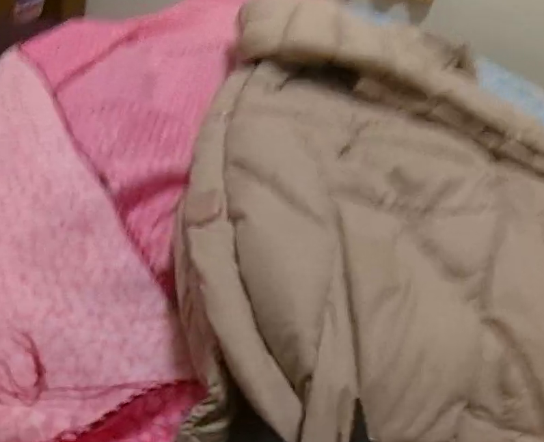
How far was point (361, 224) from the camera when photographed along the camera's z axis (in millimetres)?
181

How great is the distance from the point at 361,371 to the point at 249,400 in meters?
0.038

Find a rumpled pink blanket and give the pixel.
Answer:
(55, 252)

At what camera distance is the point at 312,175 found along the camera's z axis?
0.639 ft

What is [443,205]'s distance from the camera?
0.228 metres

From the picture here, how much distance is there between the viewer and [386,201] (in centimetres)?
21.4

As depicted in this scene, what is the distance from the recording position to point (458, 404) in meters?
0.131

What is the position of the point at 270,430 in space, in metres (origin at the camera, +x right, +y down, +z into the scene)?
(-0.001, 0.052, 0.095)

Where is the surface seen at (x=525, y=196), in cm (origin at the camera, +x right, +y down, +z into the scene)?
(19.9, -2.9, 29.1)

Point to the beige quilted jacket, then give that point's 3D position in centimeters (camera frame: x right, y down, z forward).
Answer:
[451,266], at (8.4, 1.9, 18.3)

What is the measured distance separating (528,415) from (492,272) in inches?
3.03

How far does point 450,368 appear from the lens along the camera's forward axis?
135 millimetres

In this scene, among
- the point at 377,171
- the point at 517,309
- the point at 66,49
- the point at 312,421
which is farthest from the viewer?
the point at 66,49

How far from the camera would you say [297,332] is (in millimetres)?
112

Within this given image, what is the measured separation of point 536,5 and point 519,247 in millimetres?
2619

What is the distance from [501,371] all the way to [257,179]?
0.430ft

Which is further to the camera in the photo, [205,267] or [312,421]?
[205,267]

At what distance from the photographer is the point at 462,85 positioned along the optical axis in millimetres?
377

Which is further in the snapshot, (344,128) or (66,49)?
(66,49)
